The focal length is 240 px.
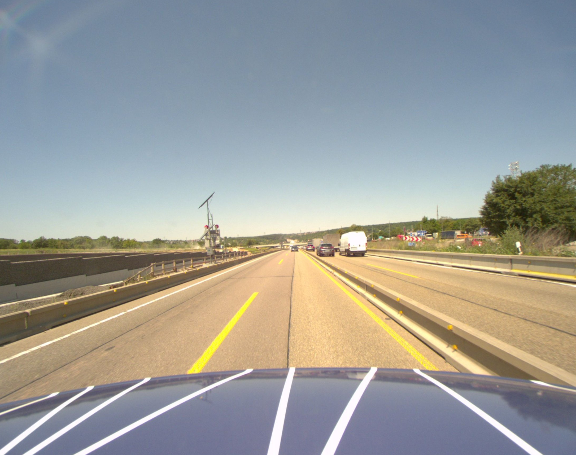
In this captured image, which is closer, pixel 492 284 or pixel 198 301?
pixel 198 301

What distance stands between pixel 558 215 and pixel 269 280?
35.6m

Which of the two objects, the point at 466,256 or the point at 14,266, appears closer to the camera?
the point at 466,256

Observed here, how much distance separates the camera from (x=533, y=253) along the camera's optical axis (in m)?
9.43

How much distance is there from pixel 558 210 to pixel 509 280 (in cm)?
2820

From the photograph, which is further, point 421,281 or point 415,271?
point 415,271

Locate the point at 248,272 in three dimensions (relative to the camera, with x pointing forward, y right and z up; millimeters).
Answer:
(14963, -2437, -2844)

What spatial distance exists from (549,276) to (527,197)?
88.3 ft

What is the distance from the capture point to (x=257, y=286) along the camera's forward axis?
9750 millimetres

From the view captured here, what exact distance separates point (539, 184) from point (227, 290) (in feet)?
124

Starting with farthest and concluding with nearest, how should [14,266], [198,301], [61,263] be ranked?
[61,263], [14,266], [198,301]

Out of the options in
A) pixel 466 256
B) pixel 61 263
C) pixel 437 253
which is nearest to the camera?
pixel 466 256

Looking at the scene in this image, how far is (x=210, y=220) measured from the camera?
20707 mm

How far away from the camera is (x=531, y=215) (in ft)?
89.2

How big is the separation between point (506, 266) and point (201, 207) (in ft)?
65.0

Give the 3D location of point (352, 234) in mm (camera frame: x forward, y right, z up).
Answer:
(25517, 6848, -836)

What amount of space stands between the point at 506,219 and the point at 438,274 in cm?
2536

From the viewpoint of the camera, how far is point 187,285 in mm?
11101

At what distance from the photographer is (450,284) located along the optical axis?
8814 millimetres

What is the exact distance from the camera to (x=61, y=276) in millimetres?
37242

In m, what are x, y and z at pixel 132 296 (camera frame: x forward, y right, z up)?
(7.89, -5.10, -2.29)

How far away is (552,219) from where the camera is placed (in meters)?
26.8

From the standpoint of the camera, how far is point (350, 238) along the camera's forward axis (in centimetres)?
2540
